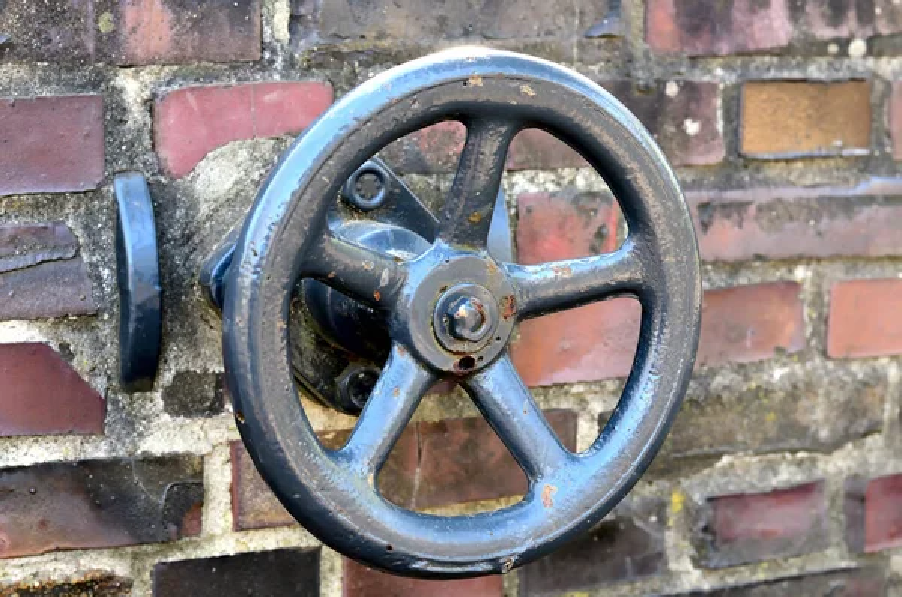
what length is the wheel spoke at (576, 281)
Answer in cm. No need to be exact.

8 cm

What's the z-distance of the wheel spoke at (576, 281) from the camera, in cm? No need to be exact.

95 cm

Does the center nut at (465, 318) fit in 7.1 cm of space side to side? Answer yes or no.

yes

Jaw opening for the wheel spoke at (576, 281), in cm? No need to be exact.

3 cm

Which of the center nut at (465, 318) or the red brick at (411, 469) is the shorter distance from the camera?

the center nut

